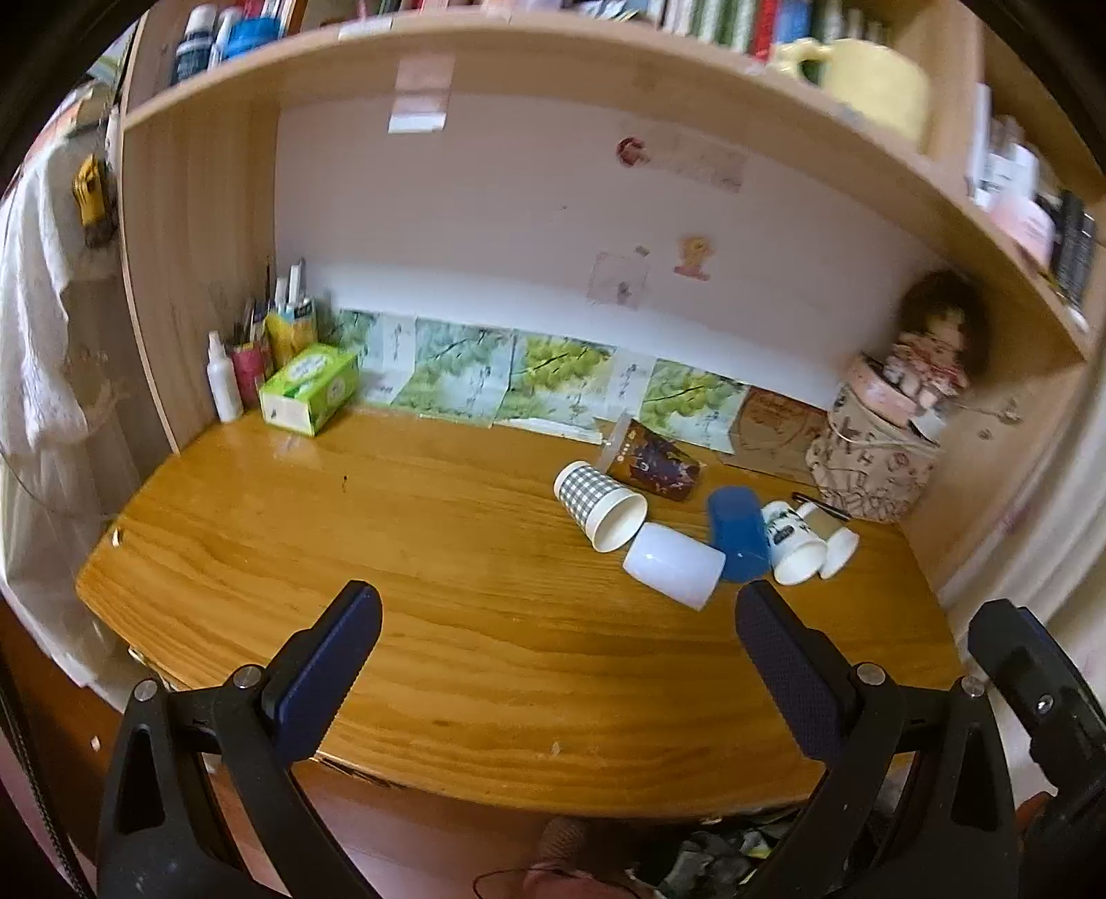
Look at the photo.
> Compared to 4cm, is the white cup near <673, 564> wider?
A: No
B: Yes
B
> What's the depth of the blue cup near <738, 529> in this frame?
A: 42.4cm
B: 4.6cm
C: 20.2cm
D: 9.6cm
A
